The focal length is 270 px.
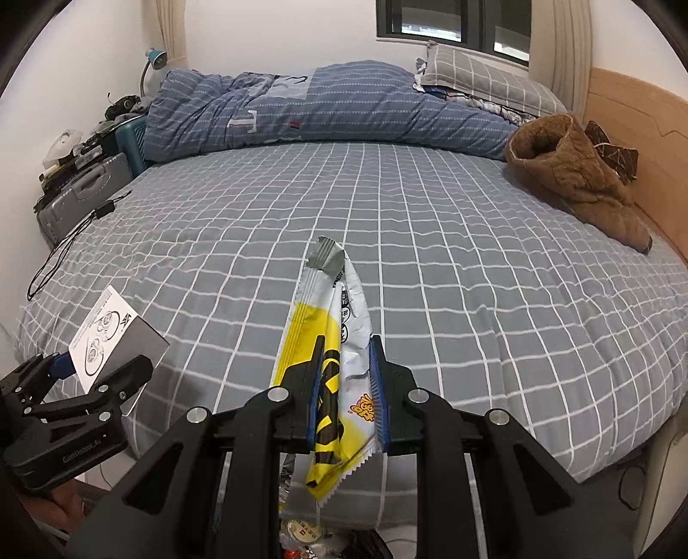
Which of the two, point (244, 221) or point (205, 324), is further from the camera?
point (244, 221)

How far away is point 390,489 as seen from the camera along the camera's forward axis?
0.152 metres

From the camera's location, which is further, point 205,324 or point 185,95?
point 185,95

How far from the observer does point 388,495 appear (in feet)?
0.492

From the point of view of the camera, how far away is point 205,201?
50.3cm

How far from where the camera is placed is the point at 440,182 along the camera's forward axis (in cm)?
57.0

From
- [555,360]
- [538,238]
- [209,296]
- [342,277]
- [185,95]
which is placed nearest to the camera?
[342,277]

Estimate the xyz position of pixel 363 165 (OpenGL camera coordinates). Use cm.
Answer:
(3.3, 30.2, -65.1)

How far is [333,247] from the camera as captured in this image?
12.3 cm

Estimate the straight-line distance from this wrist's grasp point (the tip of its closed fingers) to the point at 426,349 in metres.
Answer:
0.130

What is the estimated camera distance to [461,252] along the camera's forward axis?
13.73 inches

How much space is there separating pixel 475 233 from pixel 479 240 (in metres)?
0.019

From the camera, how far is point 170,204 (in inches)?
20.13

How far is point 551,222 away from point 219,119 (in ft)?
3.536

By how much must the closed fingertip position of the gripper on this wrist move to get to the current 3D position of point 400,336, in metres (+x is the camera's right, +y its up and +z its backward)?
(0.047, -0.018, -0.120)

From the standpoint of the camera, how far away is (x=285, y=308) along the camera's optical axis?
28.3cm

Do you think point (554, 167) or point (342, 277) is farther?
point (554, 167)

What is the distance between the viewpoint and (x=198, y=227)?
41.0 cm

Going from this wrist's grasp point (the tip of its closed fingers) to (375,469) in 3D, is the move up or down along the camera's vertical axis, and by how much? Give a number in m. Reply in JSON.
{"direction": "down", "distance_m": 0.104}

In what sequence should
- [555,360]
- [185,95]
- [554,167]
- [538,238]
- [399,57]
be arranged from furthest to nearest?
[399,57] → [185,95] → [554,167] → [538,238] → [555,360]

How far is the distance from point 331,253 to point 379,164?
610 millimetres

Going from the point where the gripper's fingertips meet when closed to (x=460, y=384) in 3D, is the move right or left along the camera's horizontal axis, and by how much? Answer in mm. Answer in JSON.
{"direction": "right", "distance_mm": 95}

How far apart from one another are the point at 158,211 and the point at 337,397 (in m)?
0.638

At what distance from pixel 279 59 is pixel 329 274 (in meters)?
1.275

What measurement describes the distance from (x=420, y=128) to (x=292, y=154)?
0.423 m

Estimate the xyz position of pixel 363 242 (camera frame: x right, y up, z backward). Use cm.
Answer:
(1.9, 5.3, -36.8)

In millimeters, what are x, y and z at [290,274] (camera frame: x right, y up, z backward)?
(-74, 7, -324)
